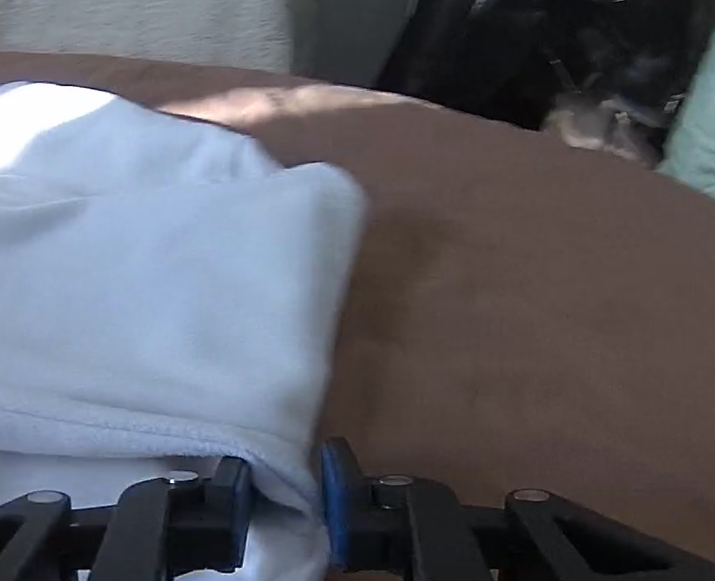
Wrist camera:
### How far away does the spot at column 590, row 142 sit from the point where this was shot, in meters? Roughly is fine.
0.78

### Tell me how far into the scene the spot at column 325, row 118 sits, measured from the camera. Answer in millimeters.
357

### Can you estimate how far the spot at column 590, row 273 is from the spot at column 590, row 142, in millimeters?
565

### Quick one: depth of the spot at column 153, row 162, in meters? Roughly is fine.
0.24

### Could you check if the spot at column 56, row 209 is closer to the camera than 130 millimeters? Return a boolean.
False

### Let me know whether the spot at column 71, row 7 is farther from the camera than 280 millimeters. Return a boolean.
True

